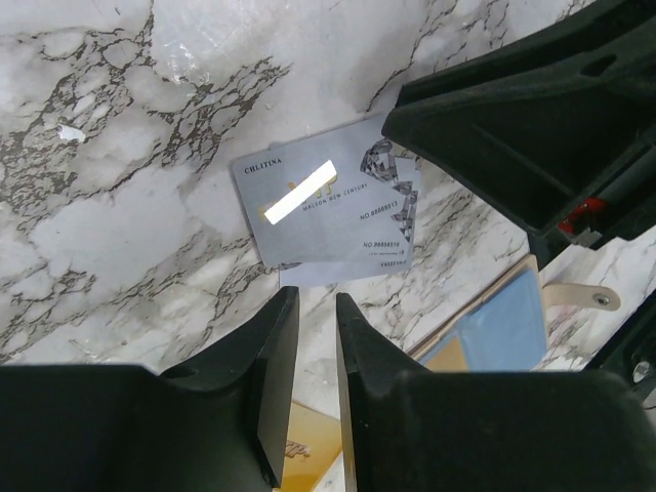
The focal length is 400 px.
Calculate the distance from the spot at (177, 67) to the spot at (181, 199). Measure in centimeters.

5.3

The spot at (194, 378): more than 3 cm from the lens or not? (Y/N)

Y

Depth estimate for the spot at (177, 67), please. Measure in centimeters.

15.9

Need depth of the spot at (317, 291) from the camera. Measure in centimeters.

22.0

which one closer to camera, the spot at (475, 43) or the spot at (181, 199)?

spot at (181, 199)

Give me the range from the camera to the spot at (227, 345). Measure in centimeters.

9.1

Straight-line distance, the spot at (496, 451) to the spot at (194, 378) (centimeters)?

5.2

